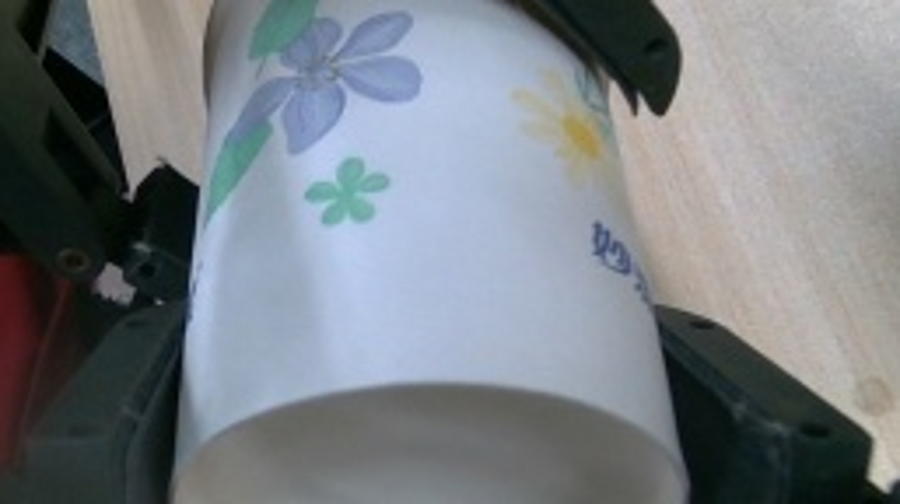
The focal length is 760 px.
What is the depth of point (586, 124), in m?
0.08
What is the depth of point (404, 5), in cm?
7.9
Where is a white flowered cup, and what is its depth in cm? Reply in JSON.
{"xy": [428, 474], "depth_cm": 6.9}
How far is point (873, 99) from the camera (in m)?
0.14
